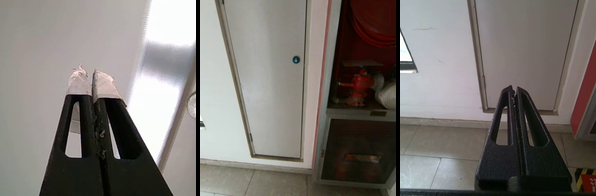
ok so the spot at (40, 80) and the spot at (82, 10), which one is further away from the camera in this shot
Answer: the spot at (40, 80)
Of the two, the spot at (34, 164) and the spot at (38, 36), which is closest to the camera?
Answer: the spot at (38, 36)
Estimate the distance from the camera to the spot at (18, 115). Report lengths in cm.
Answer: ~33.4 cm
